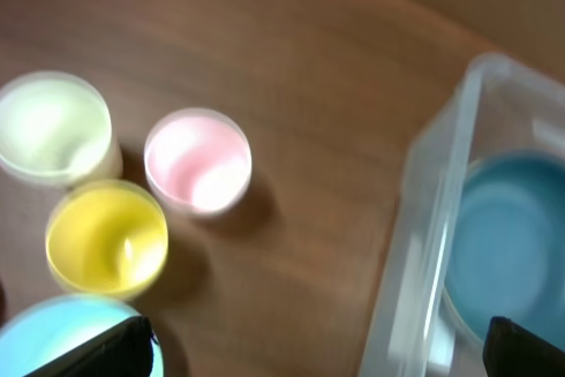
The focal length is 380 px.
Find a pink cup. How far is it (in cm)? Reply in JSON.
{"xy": [198, 151], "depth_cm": 34.0}
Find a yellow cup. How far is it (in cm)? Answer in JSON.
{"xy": [106, 230], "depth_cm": 31.1}
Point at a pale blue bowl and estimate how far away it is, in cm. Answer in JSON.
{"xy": [534, 272], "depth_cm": 40.1}
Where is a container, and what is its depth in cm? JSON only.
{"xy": [52, 143], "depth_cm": 31.2}
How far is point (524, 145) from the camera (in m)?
0.38
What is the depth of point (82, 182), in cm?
26.8
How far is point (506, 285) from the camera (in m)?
0.39
